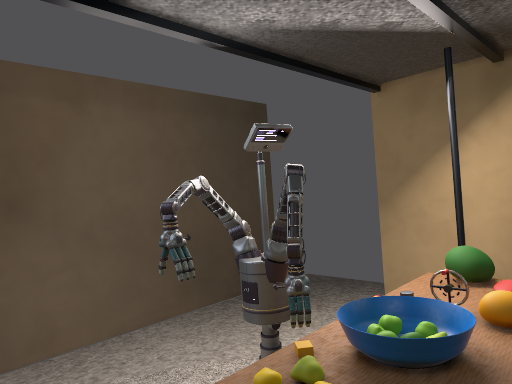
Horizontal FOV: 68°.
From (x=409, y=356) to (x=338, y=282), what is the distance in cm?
504.2

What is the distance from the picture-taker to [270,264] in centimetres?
241.8

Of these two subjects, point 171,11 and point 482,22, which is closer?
point 171,11

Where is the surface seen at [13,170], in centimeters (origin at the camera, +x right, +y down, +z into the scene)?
(-253.6, -22.5, 400.6)

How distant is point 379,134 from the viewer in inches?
201.36

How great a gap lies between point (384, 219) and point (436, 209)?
2.256 feet

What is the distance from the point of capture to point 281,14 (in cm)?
286.9

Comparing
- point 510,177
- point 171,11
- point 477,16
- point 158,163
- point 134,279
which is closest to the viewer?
point 171,11

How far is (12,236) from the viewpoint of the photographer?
13.021 ft

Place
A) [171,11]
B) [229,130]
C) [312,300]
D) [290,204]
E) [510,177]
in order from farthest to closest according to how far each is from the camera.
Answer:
[229,130]
[312,300]
[510,177]
[171,11]
[290,204]

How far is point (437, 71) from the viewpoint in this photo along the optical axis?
4562 mm

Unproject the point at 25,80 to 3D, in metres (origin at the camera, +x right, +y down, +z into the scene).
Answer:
(-2.485, -1.202, 4.130)

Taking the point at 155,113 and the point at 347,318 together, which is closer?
the point at 347,318

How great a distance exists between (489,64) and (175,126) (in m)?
3.94

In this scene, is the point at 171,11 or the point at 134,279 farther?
the point at 134,279

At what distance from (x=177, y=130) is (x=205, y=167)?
2.300 feet

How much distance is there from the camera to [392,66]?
435.0 centimetres

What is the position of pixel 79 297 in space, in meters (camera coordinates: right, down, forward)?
(-2.032, 1.214, 4.409)

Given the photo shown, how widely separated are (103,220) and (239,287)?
2495 millimetres

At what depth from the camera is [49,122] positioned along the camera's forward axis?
427.8 cm

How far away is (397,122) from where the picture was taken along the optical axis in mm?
4934

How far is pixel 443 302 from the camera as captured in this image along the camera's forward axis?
80.64 inches

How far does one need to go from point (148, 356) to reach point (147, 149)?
2568 mm
